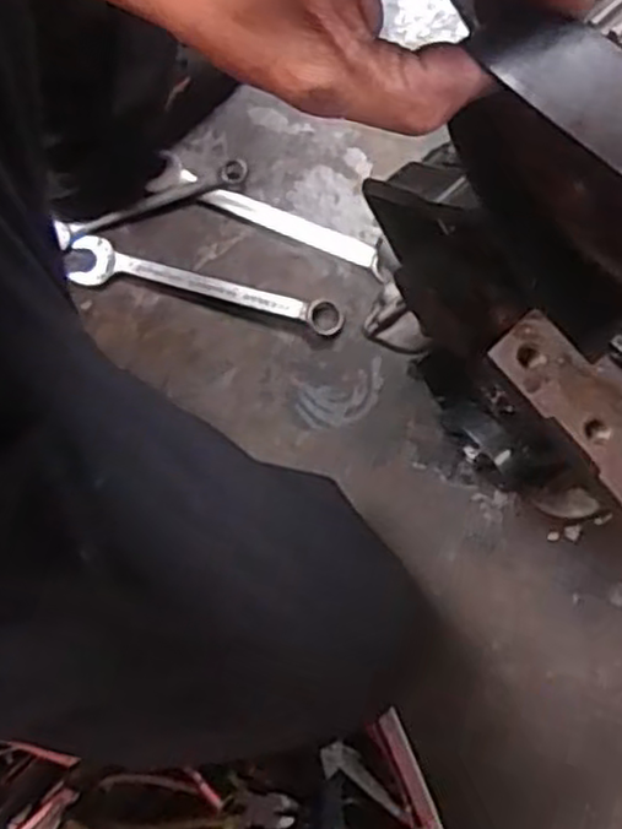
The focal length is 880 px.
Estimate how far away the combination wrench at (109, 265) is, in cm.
86.0
